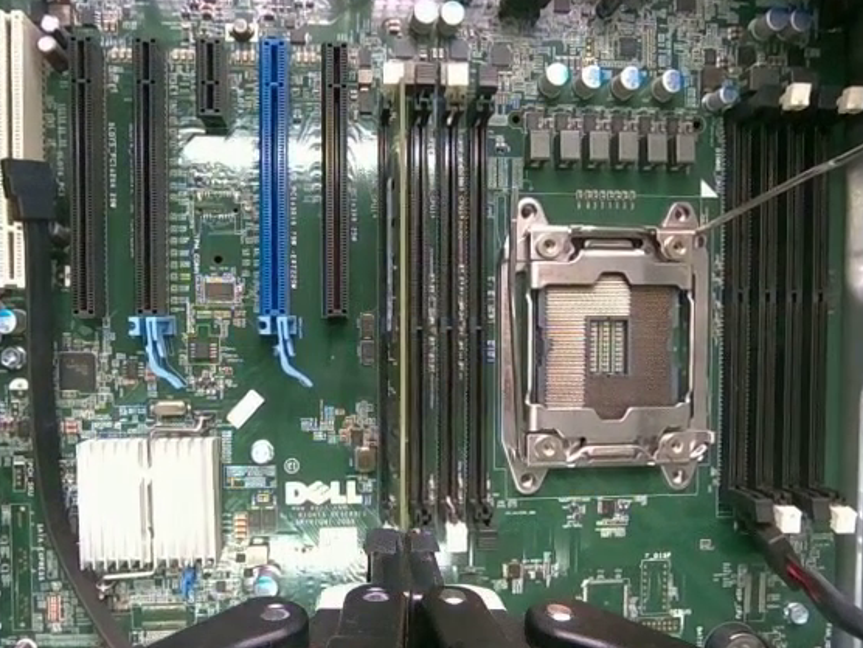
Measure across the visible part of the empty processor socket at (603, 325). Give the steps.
Real size ≈ 8.2 cm
Opposite edges: (602, 229), (606, 465)
Size in the image = √((606 − 602)² + (465 − 229)²) = 236 px
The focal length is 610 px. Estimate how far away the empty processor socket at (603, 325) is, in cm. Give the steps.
Distance = focal length × real size ÷ size in the image = 610 × 8.2 ÷ 236 = 21.2 cm
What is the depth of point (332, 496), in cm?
21.1
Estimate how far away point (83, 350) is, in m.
0.205
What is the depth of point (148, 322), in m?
0.191
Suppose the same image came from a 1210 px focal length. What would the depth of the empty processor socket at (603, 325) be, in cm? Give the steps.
Distance = focal length × real size ÷ size in the image = 1210 × 8.2 ÷ 236 = 42.0 cm
